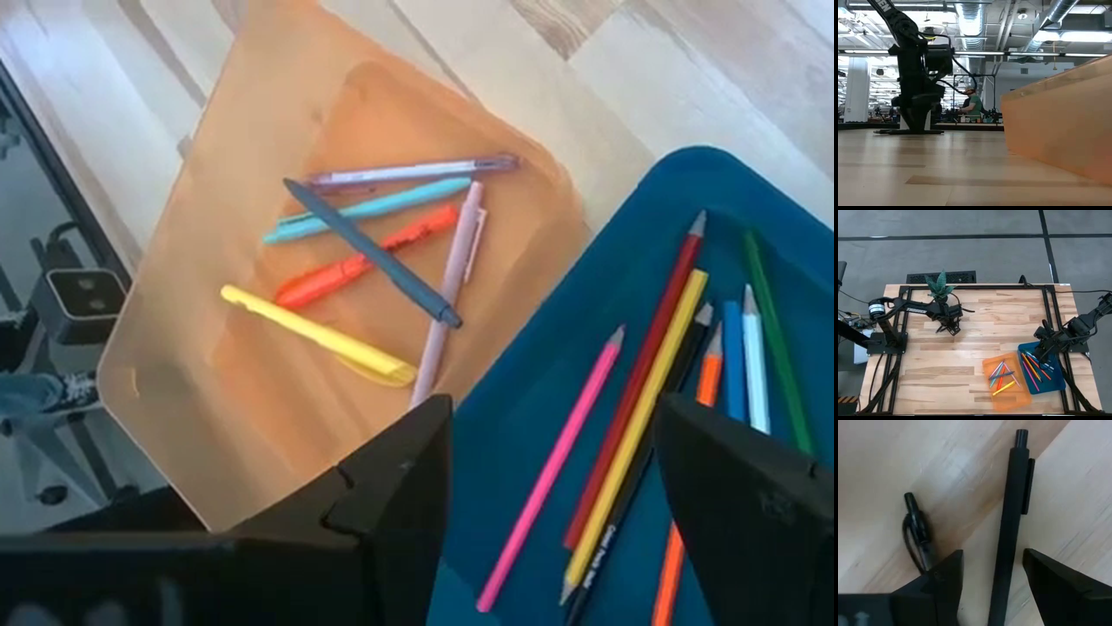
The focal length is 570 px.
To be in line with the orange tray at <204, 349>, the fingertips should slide 0.211 m left.
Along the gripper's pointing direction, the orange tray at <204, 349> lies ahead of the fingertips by 0.252 m.
